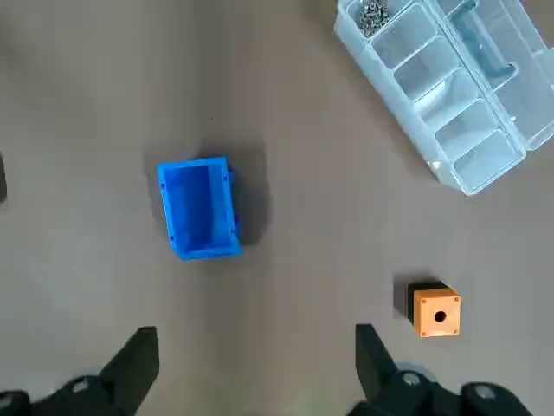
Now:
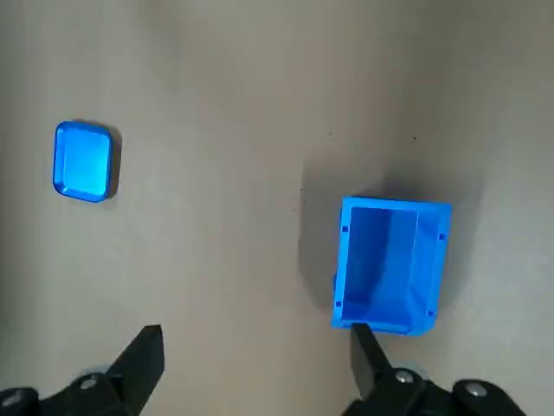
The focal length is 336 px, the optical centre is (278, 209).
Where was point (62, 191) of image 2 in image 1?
out of view
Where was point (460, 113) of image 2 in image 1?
[238, 95]
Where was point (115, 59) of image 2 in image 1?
out of view
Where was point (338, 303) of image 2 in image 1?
[171, 238]
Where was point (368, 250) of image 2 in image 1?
[199, 201]
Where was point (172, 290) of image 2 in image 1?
[65, 259]
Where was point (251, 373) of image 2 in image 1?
[138, 311]
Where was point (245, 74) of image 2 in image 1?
[86, 88]
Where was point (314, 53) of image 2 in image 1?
[132, 67]
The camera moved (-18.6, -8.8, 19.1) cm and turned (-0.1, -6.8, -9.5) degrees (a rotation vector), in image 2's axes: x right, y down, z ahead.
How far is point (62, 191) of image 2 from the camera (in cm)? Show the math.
Match in image 1: out of view, so can't triangulate
Estimated depth ~ 48.9 cm
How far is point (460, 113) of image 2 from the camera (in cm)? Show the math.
Match in image 1: (238, 95)
Lens distortion: small
Corrected for the turn = (238, 95) rotated by (0.1, 6.8, 9.5) degrees = (297, 93)
Shift in x = 297 - 460 = -163 px
Pixels from centre = 297 - 278 = 19 px
Depth = (focal length * move right - pixels from centre * move ahead) / shift = (336 * (-18.6) - 19 * 19.1) / (-163) = (-6249.6 - 362.9) / (-163) = -6612.5 / (-163) = 40.6 cm
